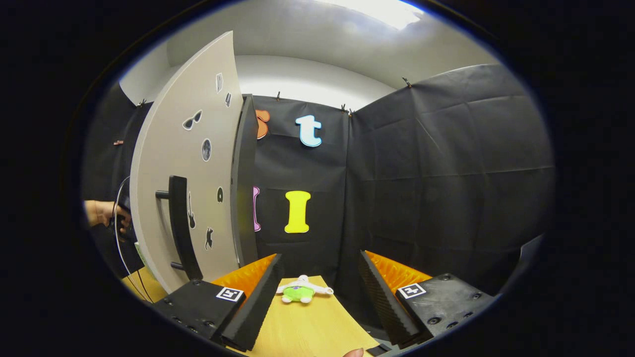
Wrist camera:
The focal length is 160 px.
whats closer to the camera the spot at (288, 153) or the door at (199, 148)
The door at (199, 148)

whats closer to the camera the spot at (321, 104) or the spot at (425, 263)
The spot at (425, 263)

whats closer to the camera the spot at (326, 206) or the spot at (207, 126)
The spot at (207, 126)

Are the camera and the spot at (310, 185) separated by more than 20 inches?
Yes

Give me the depth of the spot at (292, 83). (in inches)
42 inches

Measure the straight-line distance from the spot at (288, 153) to the door at (199, 148). (in inches)
29 inches

